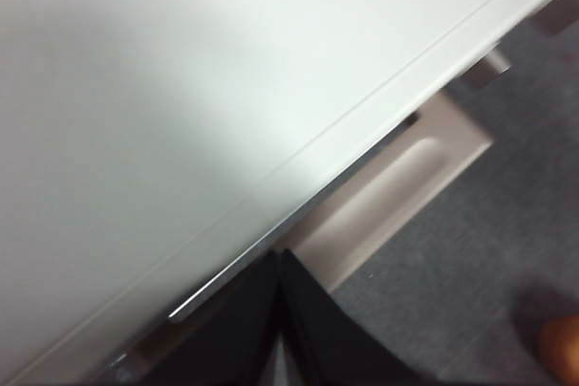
sideways and up-down gripper shift to the handle at (397, 196) (millimeters) = 37 to the right / 9 up
the handle at (397, 196) approach-axis distance ahead of gripper (millimeters) = 24
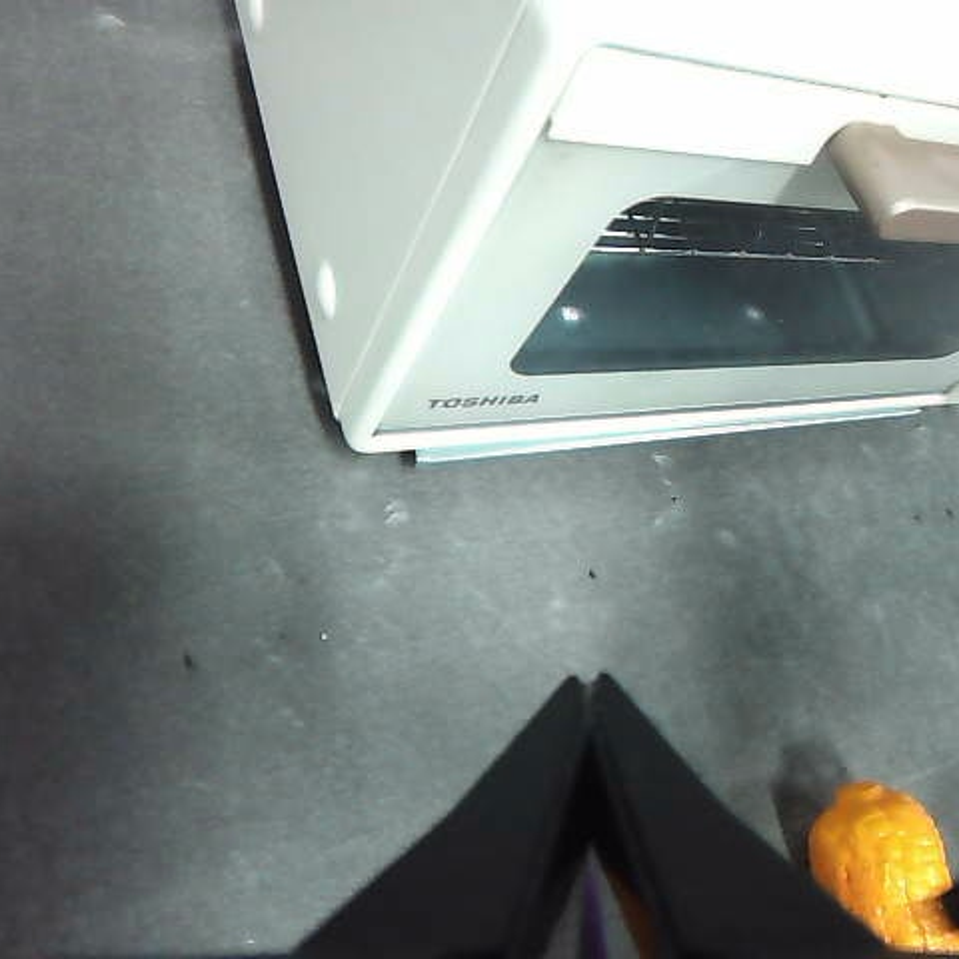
sideways and up-down gripper shift to the corn cob at (876, 864) (millimeters) = 97 to the right / 162 down
the corn cob at (876, 864) approach-axis distance ahead of gripper (millimeters) = 143
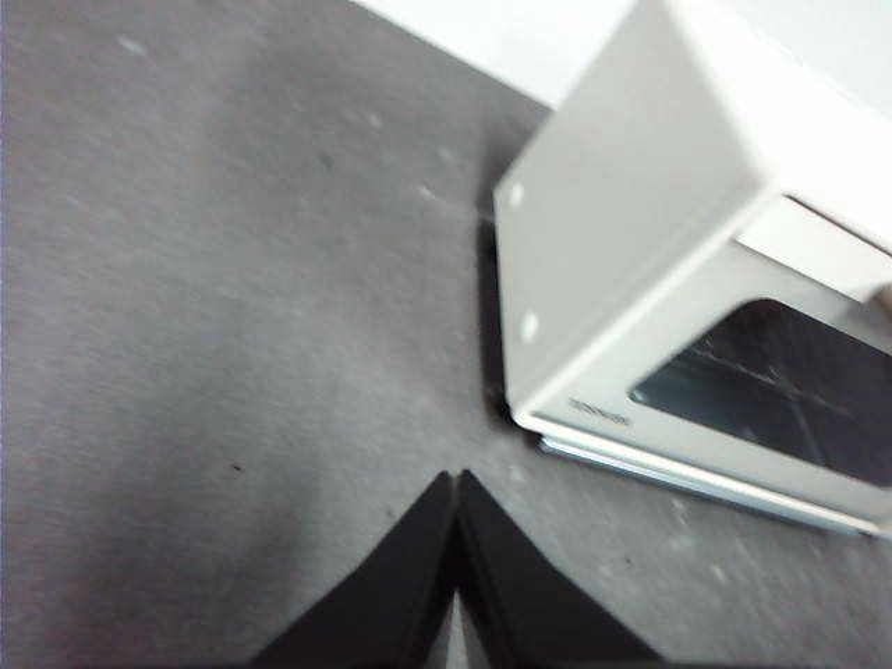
sideways and up-down gripper shift to the oven at (668, 266) (millimeters) = 87 to the right / 5 up
the oven at (668, 266) approach-axis distance ahead of gripper (millimeters) = 153
